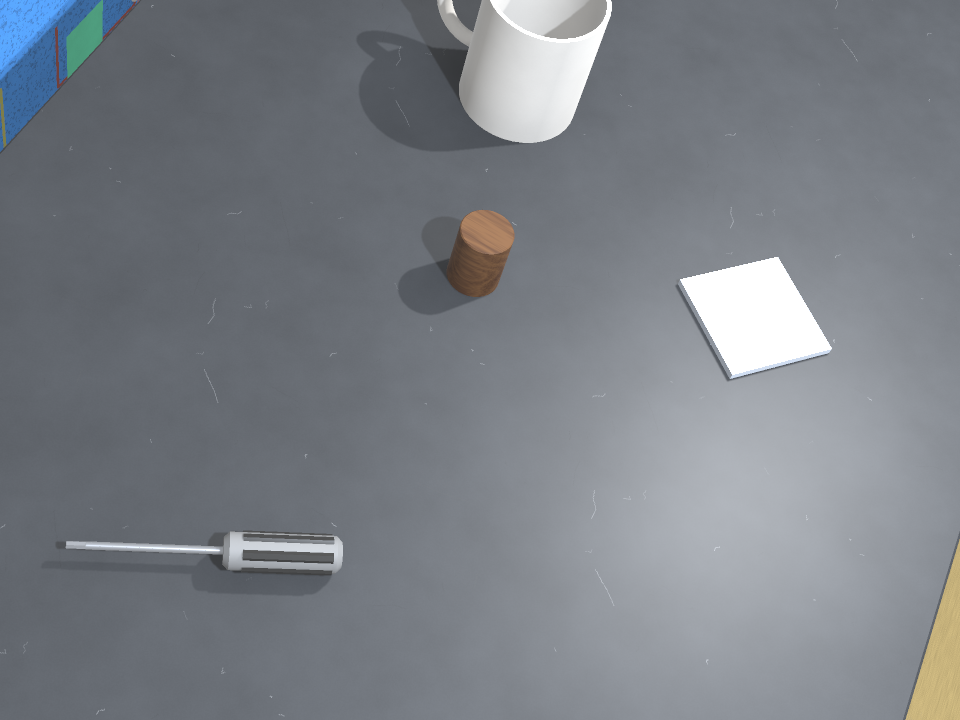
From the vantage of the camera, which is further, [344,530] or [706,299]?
[706,299]

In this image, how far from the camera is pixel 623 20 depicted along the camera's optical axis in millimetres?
1123

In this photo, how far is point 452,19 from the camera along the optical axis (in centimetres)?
104.4

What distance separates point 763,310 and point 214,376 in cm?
35.0

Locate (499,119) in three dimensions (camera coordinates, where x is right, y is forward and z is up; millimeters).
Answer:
(13, 1024, 158)

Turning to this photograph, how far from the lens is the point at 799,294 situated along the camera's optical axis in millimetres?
1008

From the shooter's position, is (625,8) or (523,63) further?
(625,8)

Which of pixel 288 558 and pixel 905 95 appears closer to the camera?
pixel 288 558

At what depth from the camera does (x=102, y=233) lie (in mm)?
931

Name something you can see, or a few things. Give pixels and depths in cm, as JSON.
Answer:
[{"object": "tile", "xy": [754, 317], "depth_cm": 99.0}, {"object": "screwdriver", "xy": [254, 551], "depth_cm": 81.6}]

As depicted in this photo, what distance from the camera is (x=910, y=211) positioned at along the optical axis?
107.6 cm

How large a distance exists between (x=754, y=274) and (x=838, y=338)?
0.221 ft

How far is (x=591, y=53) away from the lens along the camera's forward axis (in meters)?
0.990

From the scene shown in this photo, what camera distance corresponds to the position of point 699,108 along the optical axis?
108.9cm

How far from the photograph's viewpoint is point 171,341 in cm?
90.0

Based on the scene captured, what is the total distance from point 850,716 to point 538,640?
0.177m

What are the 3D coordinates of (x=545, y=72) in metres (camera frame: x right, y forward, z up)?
(0.041, 0.983, 0.181)

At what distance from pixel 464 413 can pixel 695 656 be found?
0.628 ft
